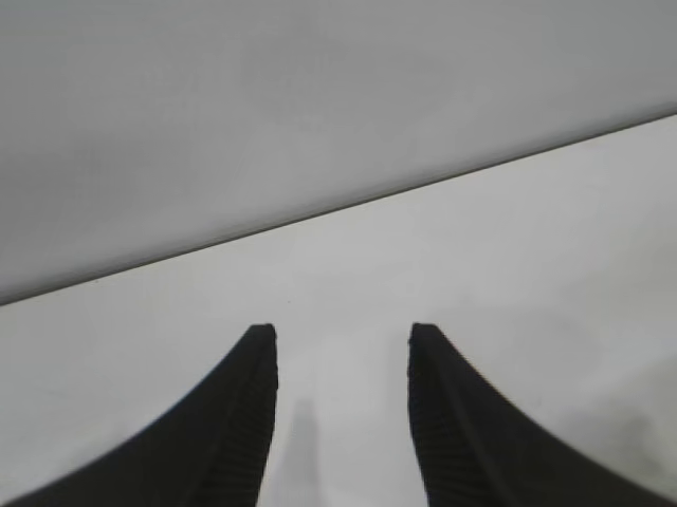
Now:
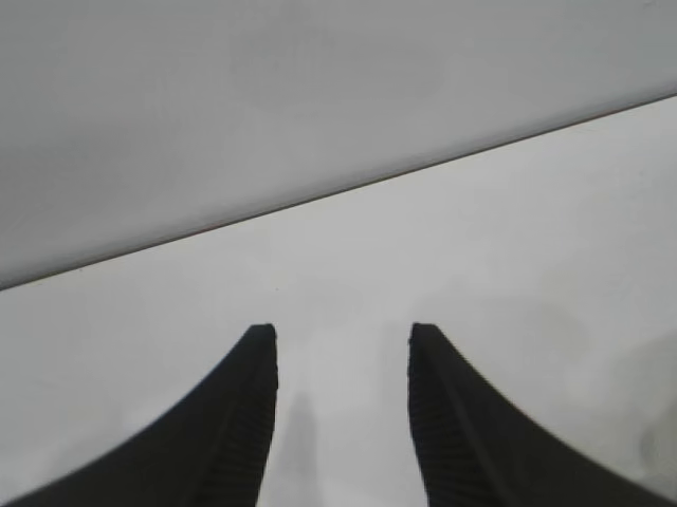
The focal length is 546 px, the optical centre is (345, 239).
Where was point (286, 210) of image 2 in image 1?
[296, 222]
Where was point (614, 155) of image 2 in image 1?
[626, 170]
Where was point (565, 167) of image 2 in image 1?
[576, 181]
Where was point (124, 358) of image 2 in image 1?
[136, 363]
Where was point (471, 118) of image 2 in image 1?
[479, 133]
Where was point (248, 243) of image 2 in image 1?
[258, 254]
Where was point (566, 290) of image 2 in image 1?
[575, 304]
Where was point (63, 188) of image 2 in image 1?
[81, 199]
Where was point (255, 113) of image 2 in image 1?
[263, 128]
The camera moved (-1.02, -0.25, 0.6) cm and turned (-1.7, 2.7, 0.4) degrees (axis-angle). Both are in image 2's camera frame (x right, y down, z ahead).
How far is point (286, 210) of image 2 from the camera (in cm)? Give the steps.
Same point in image 1: (296, 222)
Lens distortion: small
Without the rotation = (296, 222) rotated by (1.7, -2.7, -0.4) degrees = (270, 206)
Shift in x = 270 − 286 = -16 px
Pixels from centre = 270 − 345 = -75 px
Depth = (focal length × move right − pixels from centre × move ahead) ÷ shift = (546 × (-1.02) − (-75) × 0.6) ÷ (-16) = (-556.92 − (-45)) ÷ (-16) = -511.92 ÷ (-16) = 32.0 cm
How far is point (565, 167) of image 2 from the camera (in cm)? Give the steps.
Same point in image 1: (576, 181)
Lens distortion: small
Without the rotation = (576, 181) rotated by (1.7, -2.7, -0.4) degrees = (547, 164)
Shift in x = 547 − 565 = -18 px
Pixels from centre = 547 − 345 = 202 px
Depth = (focal length × move right − pixels from centre × move ahead) ÷ shift = (546 × (-1.02) − 202 × 0.6) ÷ (-18) = (-556.92 − 121.2) ÷ (-18) = -678.12 ÷ (-18) = 37.7 cm
